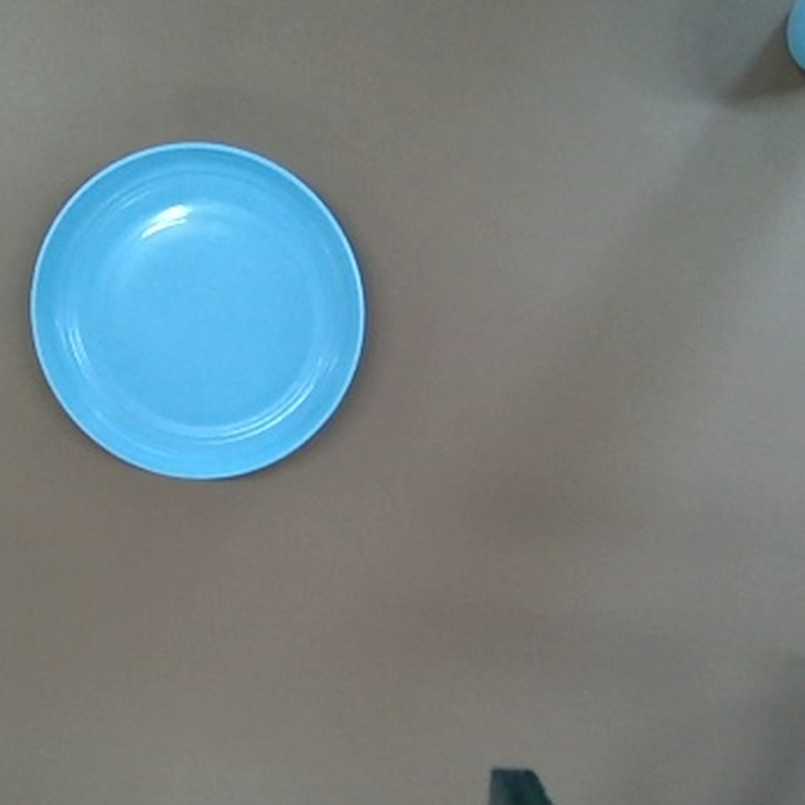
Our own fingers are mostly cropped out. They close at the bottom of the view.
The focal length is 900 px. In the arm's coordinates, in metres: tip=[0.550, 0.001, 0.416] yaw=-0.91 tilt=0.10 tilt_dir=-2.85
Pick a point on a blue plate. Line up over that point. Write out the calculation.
Blue plate: pixel (196, 282)
Going straight down, the gripper lands at: (290, 424)
Gap right in the picture ≈ -0.056 m
Gap up in the picture ≈ 0.086 m
Picture right, in the arm's axes = (cos(yaw), sin(yaw)) = (cos(-0.91), sin(-0.91)) = (0.614, -0.790)
Picture up, in the arm's axes = (-sin(yaw), cos(yaw)) = (0.790, 0.614)
Move = gap right · picture right + gap up · picture up = -0.056 · (0.614, -0.790) + 0.086 · (0.790, 0.614) = (0.034, 0.097) m
New position = tip + move = (0.550, 0.001) + (0.034, 0.097) = (0.584, 0.098) m
Length of the move = √(0.034² + 0.097²) = 0.103 m
Lined up to begin with (within 0.02 m)? 0.103 ≥ 0.02, so no
